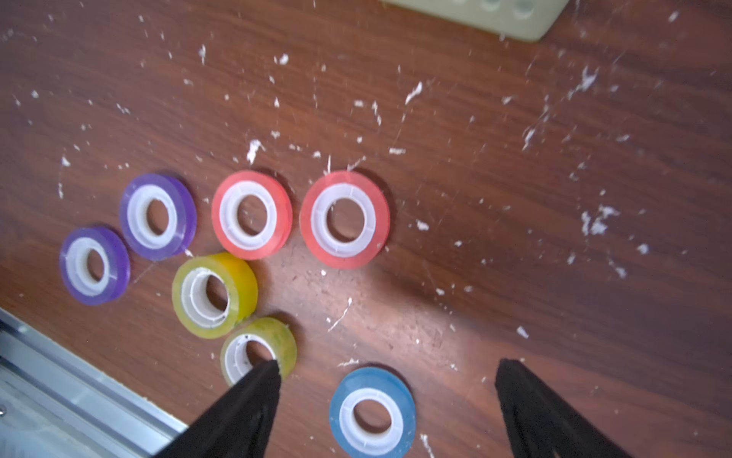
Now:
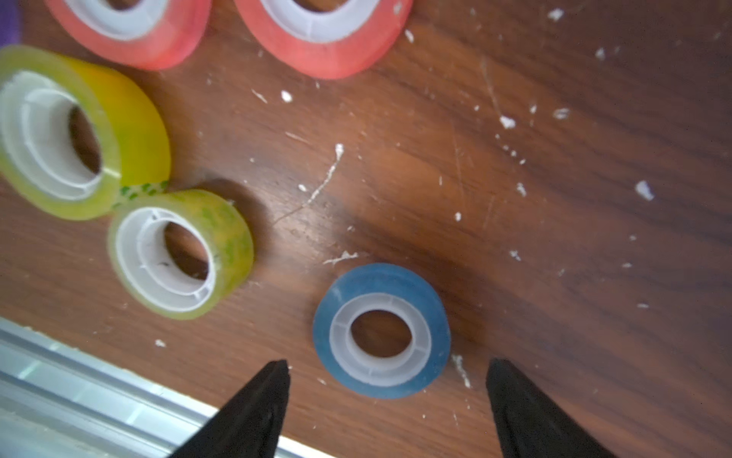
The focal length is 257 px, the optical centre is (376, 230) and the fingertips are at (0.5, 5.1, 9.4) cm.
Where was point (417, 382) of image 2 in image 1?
[395, 453]
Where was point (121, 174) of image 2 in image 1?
[238, 313]
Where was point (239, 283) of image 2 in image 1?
[286, 376]
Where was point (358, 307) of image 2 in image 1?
[358, 397]
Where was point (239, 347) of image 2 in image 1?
[280, 421]
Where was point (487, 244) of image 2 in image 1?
[436, 359]
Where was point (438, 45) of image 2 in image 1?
[401, 253]
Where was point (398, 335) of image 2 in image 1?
[383, 418]
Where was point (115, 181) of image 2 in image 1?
[233, 318]
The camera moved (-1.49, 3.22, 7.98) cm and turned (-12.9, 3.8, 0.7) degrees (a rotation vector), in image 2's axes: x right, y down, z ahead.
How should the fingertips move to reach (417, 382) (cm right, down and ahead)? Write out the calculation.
Same point in image 1: (395, 453)
Lens distortion: small
Without the rotation = (395, 453) rotated by (12.9, -3.8, -0.7) degrees = (378, 366)
Shift in x = 378 − 417 = -39 px
Pixels from centre = 378 − 376 = 2 px
Depth = (focal length × move right − pixels from centre × move ahead) / shift = (257 × (-1.49) − 2 × 7.98) / (-39) = (-382.93 − 15.96) / (-39) = -398.89 / (-39) = 10.2 cm
Right of the camera ≈ 1.6 cm
Down from the camera ≈ 5.6 cm
Offset = (right, down, depth) − fingertips = (1.6, 5.6, 10.2) − (0.5, 5.1, 9.4) = (1.1, 0.5, 0.8) cm
Between the fingers? yes
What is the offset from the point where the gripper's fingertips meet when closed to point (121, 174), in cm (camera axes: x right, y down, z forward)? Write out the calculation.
Same point in image 1: (238, 313)
Lens distortion: small
Without the rotation = (238, 313) rotated by (12.9, -3.8, -0.7) degrees = (223, 256)
Shift in x = 223 − 121 = 102 px
Pixels from centre = 223 − 376 = -153 px
Depth = (focal length × move right − pixels from centre × move ahead) / shift = (257 × (-1.49) − (-153) × 7.98) / 102 = (-382.93 − (-1220.94)) / 102 = 838.01 / 102 = 8.2 cm
Right of the camera = (x − centre x) × depth / focal length = (121 − 376) × 8.2 / 257 = -8.1 cm
Down from the camera = (y − centre y) × depth / focal length = (174 − 230) × 8.2 / 257 = -1.8 cm
Offset = (right, down, depth) − fingertips = (-8.1, -1.8, 8.2) − (0.5, 5.1, 9.4) = (-8.6, -6.9, -1.2) cm
Between the fingers? no
